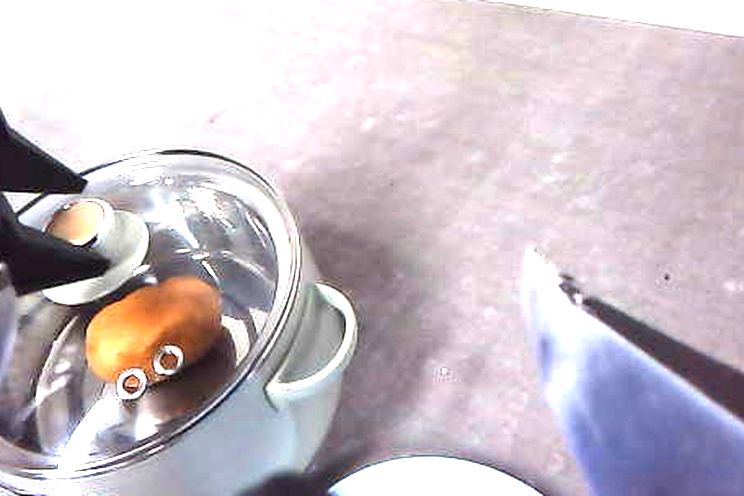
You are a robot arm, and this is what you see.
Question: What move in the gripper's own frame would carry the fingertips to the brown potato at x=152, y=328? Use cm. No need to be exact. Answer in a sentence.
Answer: My fingers reach the brown potato at x=152, y=328 once I move 8 centimeters to the left, 21 centimeters down and 28 centimeters forward.

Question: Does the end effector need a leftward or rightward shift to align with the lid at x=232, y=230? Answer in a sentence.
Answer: From the hand's current position, the lid at x=232, y=230 is to the left.

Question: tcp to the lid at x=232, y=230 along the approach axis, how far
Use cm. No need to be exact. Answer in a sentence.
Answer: The along-axis distance from the fingertips to the lid at x=232, y=230 works out to 36 centimeters.

